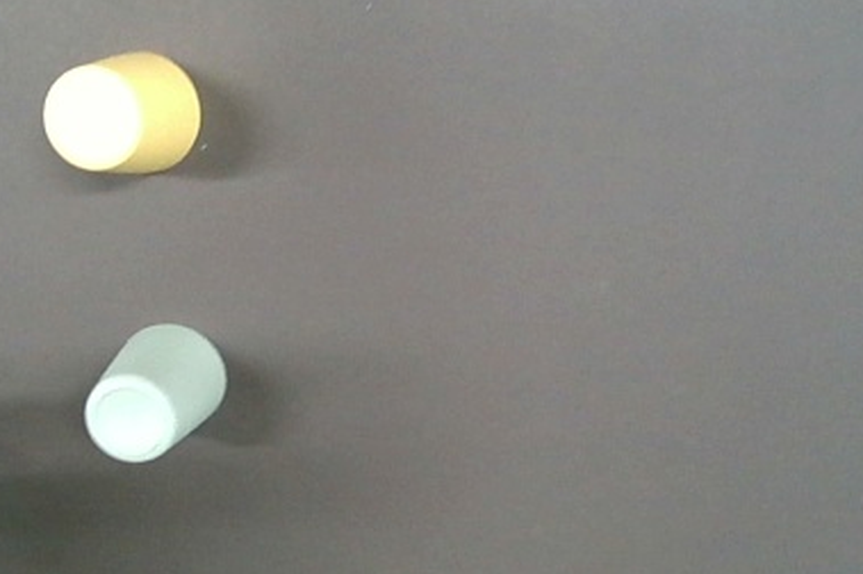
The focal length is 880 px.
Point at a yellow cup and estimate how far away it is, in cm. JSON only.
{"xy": [121, 115], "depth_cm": 48.3}
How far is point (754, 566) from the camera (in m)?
0.600
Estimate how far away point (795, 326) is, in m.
0.555
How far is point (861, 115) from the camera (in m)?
0.519
